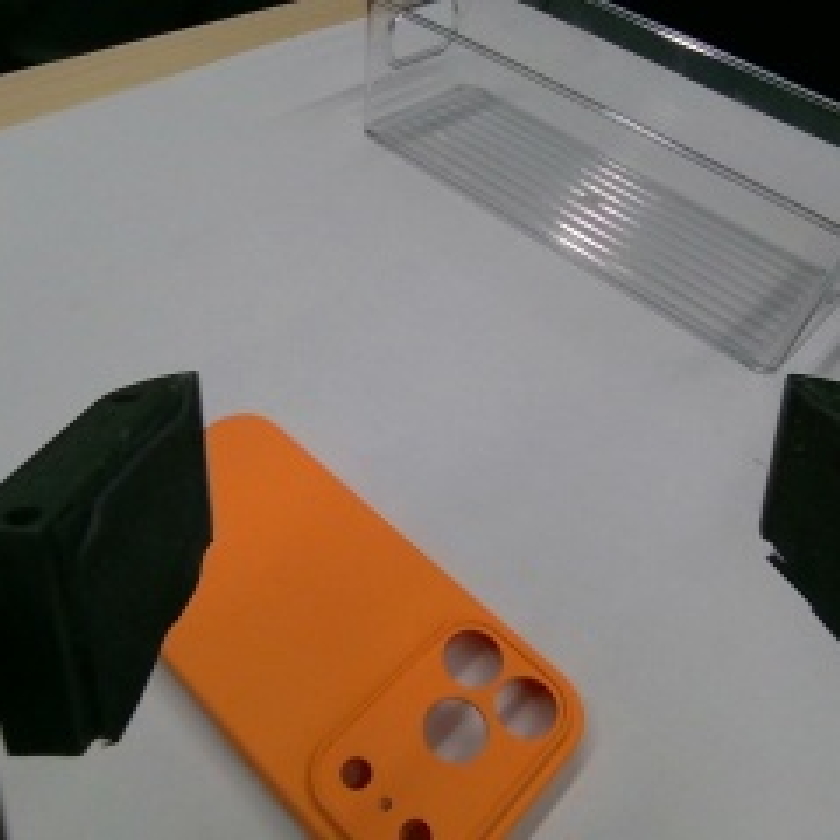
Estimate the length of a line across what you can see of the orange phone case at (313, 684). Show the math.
Actual size ≈ 7.2 cm
Edges: (250, 757), (422, 559)
Size in the image = √((422 - 250)² + (757 - 559)²) = 262 px
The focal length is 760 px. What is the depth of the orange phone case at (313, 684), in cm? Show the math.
Distance from the camera = focal length × actual size / size in the image = 760 × 7.2 / 262 = 20.9 cm
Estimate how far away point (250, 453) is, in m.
0.252
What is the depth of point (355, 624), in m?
0.216
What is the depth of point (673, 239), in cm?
38.3
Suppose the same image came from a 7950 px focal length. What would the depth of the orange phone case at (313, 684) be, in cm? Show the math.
Distance from the camera = focal length × actual size / size in the image = 7950 × 7.2 / 262 = 218.5 cm
